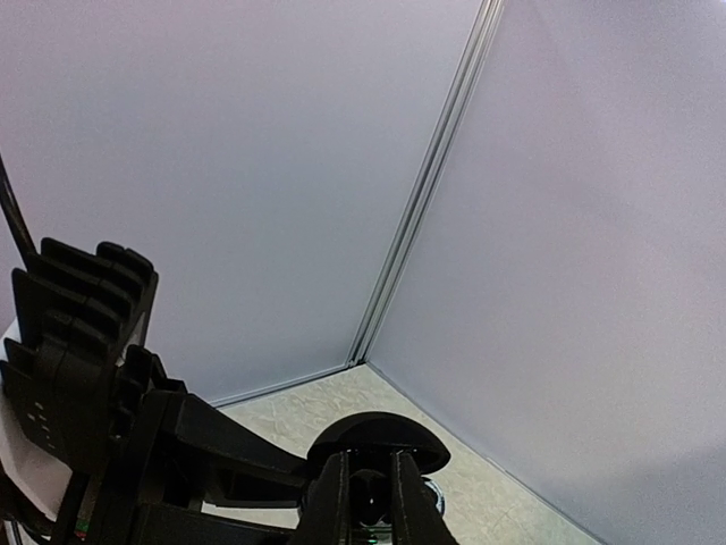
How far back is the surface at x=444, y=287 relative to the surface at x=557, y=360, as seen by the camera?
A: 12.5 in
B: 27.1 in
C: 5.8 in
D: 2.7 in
C
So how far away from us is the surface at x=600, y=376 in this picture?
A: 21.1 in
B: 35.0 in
A
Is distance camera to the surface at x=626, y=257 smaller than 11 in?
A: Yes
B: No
B
